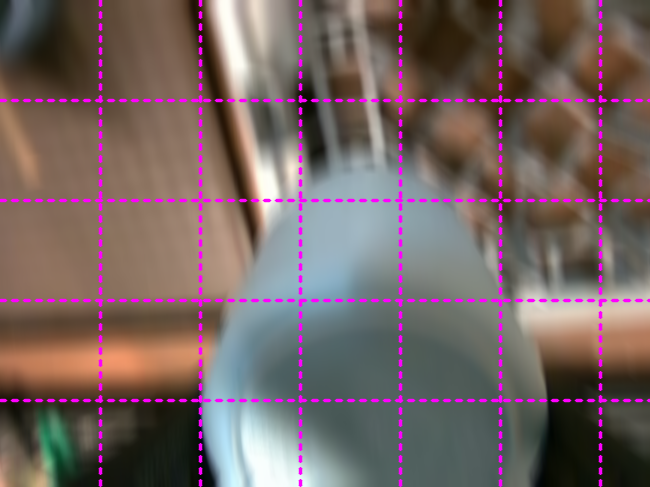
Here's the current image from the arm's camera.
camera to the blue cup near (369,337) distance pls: 69 mm from the camera.
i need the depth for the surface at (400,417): 70 mm.
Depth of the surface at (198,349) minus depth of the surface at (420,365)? That's about 306 mm.
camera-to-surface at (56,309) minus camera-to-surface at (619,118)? by 183 mm
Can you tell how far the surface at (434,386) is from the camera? 69 mm or so.
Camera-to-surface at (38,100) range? Somewhere near 311 mm.
